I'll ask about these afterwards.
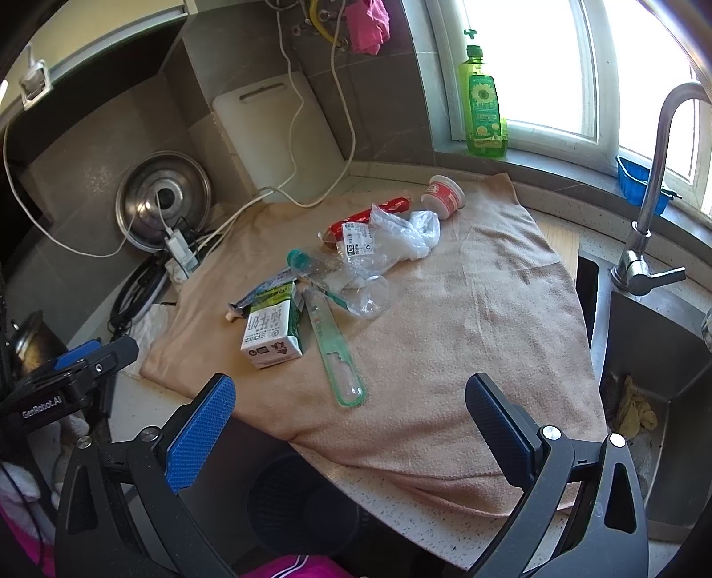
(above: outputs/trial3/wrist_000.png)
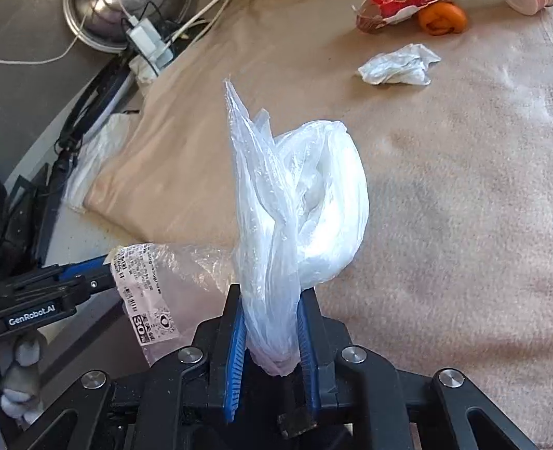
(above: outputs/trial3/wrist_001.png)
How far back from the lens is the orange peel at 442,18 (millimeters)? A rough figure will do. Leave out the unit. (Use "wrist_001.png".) 235
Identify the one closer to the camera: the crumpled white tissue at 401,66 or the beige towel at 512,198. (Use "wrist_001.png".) beige towel
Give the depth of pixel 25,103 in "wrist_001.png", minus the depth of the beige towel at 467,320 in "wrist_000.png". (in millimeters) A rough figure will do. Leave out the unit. 266
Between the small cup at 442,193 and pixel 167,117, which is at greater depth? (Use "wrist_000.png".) pixel 167,117
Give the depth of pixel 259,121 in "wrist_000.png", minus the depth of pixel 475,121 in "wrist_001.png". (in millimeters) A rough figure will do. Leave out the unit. 339
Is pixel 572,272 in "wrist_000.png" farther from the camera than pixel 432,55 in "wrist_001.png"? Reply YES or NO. YES.
